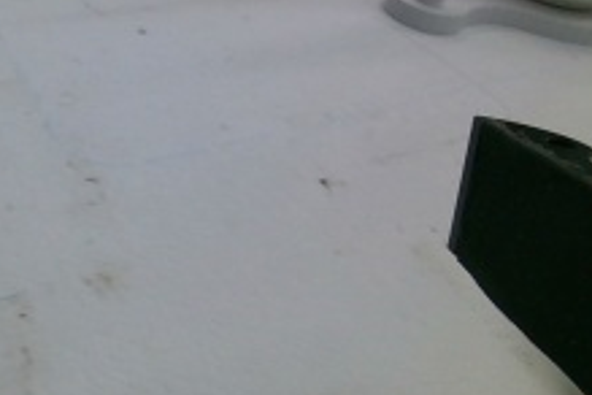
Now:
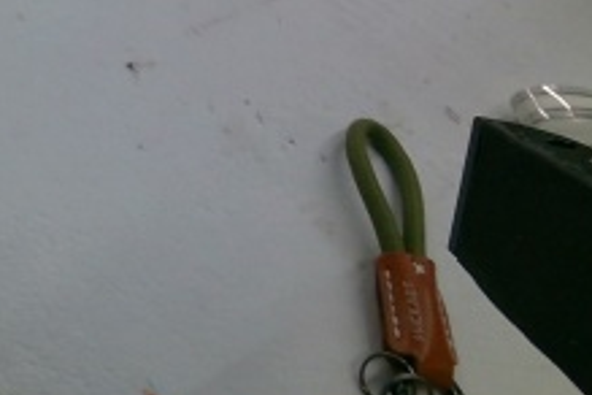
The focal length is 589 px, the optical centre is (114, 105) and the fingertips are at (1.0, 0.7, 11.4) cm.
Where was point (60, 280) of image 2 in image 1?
[273, 353]
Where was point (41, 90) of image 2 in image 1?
[247, 190]
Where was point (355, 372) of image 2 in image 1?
out of view
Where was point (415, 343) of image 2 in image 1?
out of view
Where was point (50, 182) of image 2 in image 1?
[259, 268]
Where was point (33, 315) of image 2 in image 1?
[251, 379]
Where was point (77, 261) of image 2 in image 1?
[286, 339]
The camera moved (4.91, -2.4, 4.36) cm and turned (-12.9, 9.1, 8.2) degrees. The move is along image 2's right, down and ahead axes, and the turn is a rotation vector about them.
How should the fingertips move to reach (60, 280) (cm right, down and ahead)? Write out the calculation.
Match in image 1: (273, 353)
Lens distortion: small
With the camera's turn undone = (273, 353) rotated by (12.9, -9.1, -8.2) degrees = (191, 187)
Parallax in x = 191 - 60 = 131 px
Pixels from centre = 191 - 114 = 77 px
Depth = (focal length * move right - pixels from centre * move ahead) / parallax = (589 * 4.91 - 77 * 4.36) / 131 = (2891.99 - 335.72) / 131 = 2556.27 / 131 = 19.5 cm
Right of the camera = (x - centre x) * depth / focal length = (60 - 114) * 19.5 / 589 = -1.8 cm
Down from the camera = (y - centre y) * depth / focal length = (280 - 105) * 19.5 / 589 = 5.8 cm
Offset = (right, down, depth) - fingertips = (-1.8, 5.8, 19.5) - (1.0, 0.7, 11.4) = (-2.8, 5.1, 8.1) cm
Between the fingers? no
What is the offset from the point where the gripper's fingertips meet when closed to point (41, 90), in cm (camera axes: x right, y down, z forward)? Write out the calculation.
Match in image 1: (247, 190)
Lens distortion: small
With the camera's turn undone = (247, 190) rotated by (12.9, -9.1, -8.2) degrees = (152, 44)
Parallax in x = 152 - 41 = 111 px
Pixels from centre = 152 - 114 = 38 px
Depth = (focal length * move right - pixels from centre * move ahead) / parallax = (589 * 4.91 - 38 * 4.36) / 111 = (2891.99 - 165.68) / 111 = 2726.31 / 111 = 24.6 cm
Right of the camera = (x - centre x) * depth / focal length = (41 - 114) * 24.6 / 589 = -3.0 cm
Down from the camera = (y - centre y) * depth / focal length = (90 - 105) * 24.6 / 589 = -0.6 cm
Offset = (right, down, depth) - fingertips = (-3.0, -0.6, 24.6) - (1.0, 0.7, 11.4) = (-4.0, -1.3, 13.2) cm
Between the fingers? no
